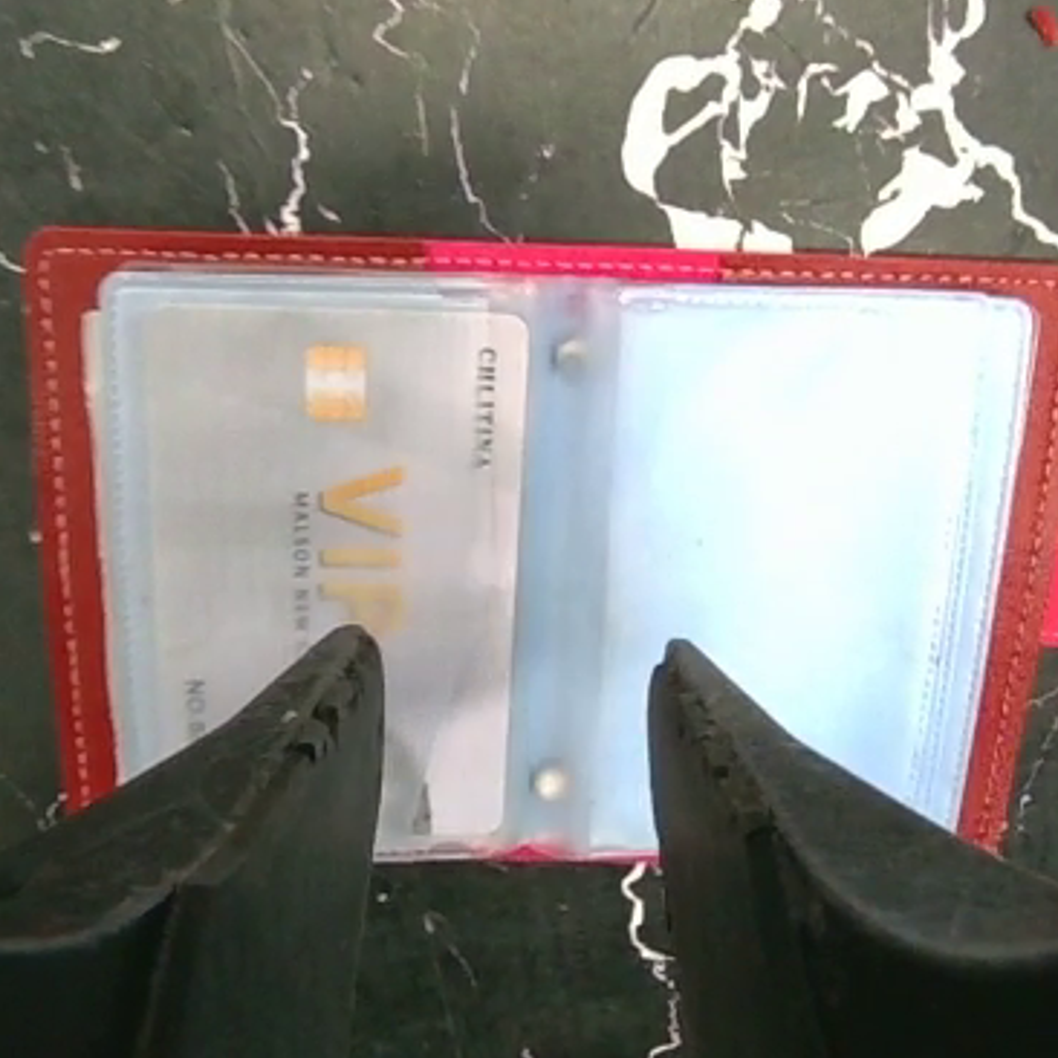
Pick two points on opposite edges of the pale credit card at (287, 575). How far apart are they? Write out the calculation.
Actual span ≈ 5.4 cm
Edges: (154, 574), (515, 579)
Apparent span = √((515 - 154)² + (579 - 574)²) = 361 px
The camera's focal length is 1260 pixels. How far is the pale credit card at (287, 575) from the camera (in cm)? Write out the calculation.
Distance = focal length × actual span / apparent span = 1260 × 5.4 / 361 = 18.8 cm
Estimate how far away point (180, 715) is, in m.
0.192
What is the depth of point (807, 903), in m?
0.071
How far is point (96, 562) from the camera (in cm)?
19.5
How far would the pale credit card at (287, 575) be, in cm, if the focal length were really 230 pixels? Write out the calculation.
Distance = focal length × actual span / apparent span = 230 × 5.4 / 361 = 3.4 cm
